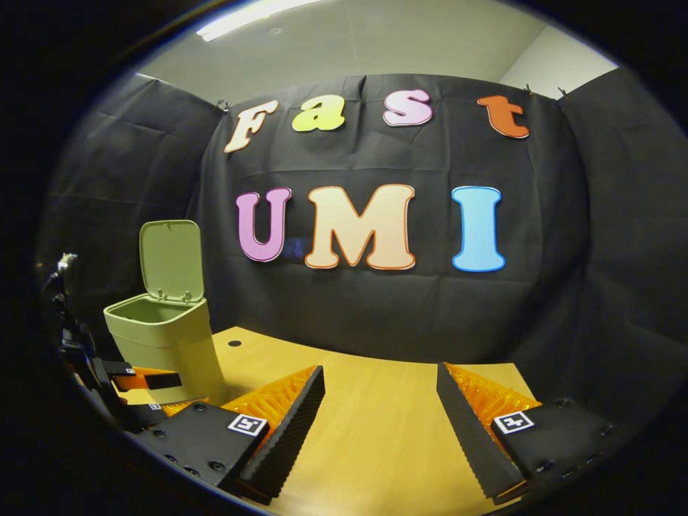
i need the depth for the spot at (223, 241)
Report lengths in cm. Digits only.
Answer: 93.2
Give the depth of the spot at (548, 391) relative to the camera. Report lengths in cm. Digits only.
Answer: 51.0
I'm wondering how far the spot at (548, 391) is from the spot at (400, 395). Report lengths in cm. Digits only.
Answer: 68.6
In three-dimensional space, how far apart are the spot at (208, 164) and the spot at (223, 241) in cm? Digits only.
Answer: 52.3
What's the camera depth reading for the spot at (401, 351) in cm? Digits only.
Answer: 69.5
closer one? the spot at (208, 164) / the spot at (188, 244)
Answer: spot at (188, 244)
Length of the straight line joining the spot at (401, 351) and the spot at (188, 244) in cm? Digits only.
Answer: 70.9
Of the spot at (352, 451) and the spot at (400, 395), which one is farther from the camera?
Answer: spot at (400, 395)
